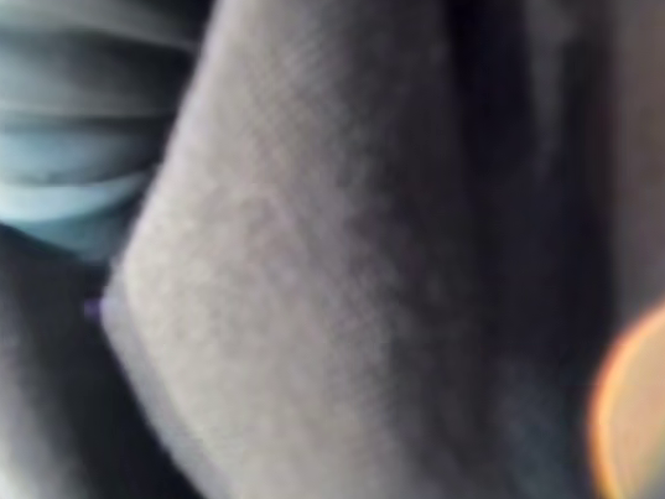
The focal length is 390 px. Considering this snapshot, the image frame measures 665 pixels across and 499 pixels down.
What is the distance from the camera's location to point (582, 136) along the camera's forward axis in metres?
0.056

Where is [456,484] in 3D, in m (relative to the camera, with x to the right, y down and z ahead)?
(0.013, 0.024, 0.040)

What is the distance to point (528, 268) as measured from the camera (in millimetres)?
47

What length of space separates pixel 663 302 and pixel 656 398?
0.048 feet

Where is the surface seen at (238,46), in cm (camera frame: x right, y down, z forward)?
(-1.0, -2.1, 4.0)

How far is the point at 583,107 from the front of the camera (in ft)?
0.192

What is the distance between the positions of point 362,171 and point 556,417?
0.035 meters

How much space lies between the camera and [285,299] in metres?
0.040

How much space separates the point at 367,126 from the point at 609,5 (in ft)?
0.127

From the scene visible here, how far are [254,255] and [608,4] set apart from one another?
0.054m

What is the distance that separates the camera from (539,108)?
0.183ft

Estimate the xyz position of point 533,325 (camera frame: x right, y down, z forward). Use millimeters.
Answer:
(23, 9, 46)

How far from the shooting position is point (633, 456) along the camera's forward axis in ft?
0.155

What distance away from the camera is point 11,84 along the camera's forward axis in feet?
0.169

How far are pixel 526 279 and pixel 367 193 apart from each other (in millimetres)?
22

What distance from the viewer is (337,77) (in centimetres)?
3.9

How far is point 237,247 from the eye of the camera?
0.042m

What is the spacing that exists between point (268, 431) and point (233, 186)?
2.7 centimetres
